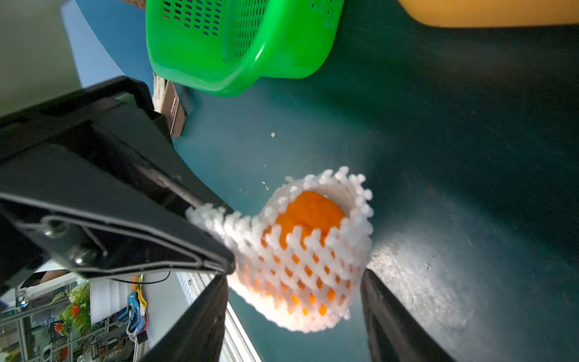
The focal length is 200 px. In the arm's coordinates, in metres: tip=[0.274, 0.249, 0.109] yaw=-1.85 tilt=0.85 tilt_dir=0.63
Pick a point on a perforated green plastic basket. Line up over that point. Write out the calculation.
Perforated green plastic basket: pixel (218, 44)
Where the gripper would land: (291, 286)
Error right in the picture ~ -0.220 m
Error up in the picture ~ 0.229 m
Picture right, in the arm's axes = (cos(yaw), sin(yaw)) = (cos(-1.85), sin(-1.85)) = (-0.276, -0.961)
Picture up, in the arm's axes = (-sin(yaw), cos(yaw)) = (0.961, -0.276)
Move = error right * picture right + error up * picture up = -0.220 * (-0.276, -0.961) + 0.229 * (0.961, -0.276) = (0.281, 0.148) m
New position = tip + move = (0.274, 0.249) + (0.281, 0.148) = (0.555, 0.397) m
Distance to move = sqrt(0.281**2 + 0.148**2) = 0.318 m
Lined up before moving (within 0.02 m)? 0.318 >= 0.02, so no
